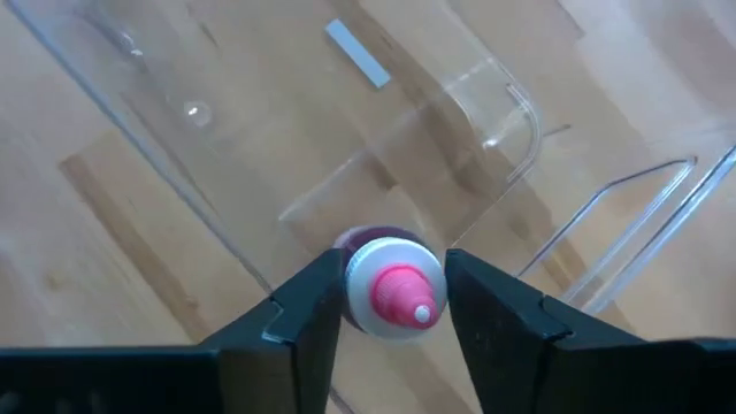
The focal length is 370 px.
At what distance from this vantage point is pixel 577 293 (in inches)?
8.29

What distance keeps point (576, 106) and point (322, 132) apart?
0.490ft

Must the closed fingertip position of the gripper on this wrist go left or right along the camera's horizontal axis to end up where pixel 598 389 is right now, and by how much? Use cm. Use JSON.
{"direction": "right", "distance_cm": 2.0}

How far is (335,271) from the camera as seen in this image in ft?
0.295

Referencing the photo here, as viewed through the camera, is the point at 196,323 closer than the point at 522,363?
No

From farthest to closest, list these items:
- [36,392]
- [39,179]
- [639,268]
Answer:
[639,268] → [39,179] → [36,392]

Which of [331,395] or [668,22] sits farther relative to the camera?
[668,22]

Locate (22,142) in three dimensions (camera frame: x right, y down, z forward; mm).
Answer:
(-171, -32, 184)

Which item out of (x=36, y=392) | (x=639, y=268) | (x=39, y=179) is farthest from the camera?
(x=639, y=268)

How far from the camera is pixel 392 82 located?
0.207 metres

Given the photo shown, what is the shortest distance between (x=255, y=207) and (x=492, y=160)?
0.132 m

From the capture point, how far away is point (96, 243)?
0.185 metres

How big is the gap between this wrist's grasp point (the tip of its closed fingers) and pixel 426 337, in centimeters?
10.6

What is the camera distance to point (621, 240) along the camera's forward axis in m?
0.216

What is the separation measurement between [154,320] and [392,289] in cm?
15.0

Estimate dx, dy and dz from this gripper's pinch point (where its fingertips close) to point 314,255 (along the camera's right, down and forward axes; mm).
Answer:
(-38, 7, 87)

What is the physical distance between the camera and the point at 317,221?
7.77 inches

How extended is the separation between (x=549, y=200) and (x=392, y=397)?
138 millimetres

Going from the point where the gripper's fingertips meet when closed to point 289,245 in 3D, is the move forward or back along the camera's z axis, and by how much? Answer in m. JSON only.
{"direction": "forward", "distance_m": 0.086}

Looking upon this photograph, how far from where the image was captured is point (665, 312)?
8.49 inches

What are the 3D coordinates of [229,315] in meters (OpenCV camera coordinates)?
(-0.070, 0.055, 0.189)

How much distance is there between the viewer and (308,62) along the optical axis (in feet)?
0.664

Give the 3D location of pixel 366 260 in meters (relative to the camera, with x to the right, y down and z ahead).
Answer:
(0.000, 0.014, 0.098)

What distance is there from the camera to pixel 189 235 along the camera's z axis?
0.622 feet

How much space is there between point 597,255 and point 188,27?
0.849ft

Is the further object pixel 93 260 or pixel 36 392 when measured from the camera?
pixel 93 260

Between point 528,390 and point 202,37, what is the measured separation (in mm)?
214
